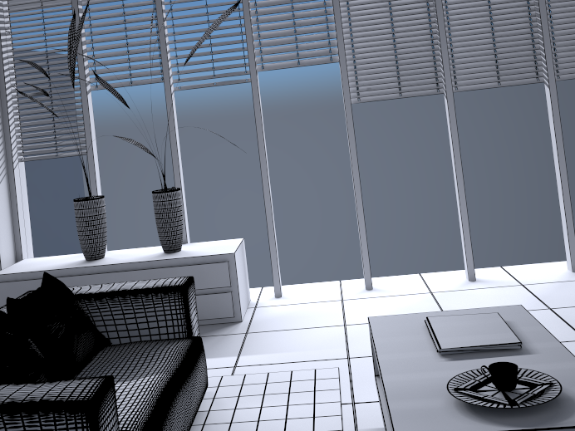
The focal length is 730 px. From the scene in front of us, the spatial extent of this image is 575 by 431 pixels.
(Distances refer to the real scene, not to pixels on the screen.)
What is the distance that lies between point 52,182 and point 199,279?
12.6 m

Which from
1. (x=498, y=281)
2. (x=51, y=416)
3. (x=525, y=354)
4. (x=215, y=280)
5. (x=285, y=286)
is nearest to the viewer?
(x=51, y=416)

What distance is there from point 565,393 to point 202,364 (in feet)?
5.40

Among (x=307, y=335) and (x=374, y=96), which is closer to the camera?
(x=307, y=335)

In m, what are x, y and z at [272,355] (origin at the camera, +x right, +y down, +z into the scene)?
(-0.09, 0.76, 4.21)

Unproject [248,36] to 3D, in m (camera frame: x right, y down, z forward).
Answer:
(-0.28, -1.31, 5.24)

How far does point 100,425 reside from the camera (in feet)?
7.24

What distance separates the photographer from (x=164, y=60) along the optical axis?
17.4 feet

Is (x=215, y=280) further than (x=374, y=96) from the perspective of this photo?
No

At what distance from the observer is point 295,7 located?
533 cm

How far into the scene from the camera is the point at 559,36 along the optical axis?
5274 mm

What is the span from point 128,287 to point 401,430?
72.3 inches

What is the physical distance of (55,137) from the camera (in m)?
5.55

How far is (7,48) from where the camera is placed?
5.56 m

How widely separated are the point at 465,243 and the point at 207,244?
6.02ft

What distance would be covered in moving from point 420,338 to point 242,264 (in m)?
2.39

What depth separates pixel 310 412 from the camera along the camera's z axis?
3.38m

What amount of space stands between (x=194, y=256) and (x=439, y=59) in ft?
7.43

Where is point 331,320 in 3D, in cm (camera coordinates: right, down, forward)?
(27, 64, 476)

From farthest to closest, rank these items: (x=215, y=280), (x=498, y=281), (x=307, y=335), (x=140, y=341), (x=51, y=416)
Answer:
(x=498, y=281)
(x=215, y=280)
(x=307, y=335)
(x=140, y=341)
(x=51, y=416)

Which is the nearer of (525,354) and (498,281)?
(525,354)

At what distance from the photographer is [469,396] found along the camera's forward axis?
232 centimetres

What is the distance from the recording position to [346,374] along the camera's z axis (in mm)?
3801
